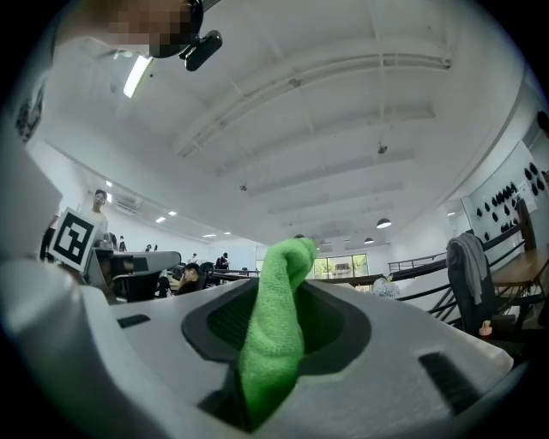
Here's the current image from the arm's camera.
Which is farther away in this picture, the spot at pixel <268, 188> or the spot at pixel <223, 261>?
The spot at pixel <223, 261>
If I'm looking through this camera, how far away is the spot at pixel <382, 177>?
10.4ft
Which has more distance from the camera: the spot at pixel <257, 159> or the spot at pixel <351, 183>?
The spot at pixel <351, 183>
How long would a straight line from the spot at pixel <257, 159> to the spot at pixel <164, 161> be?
7.3ft
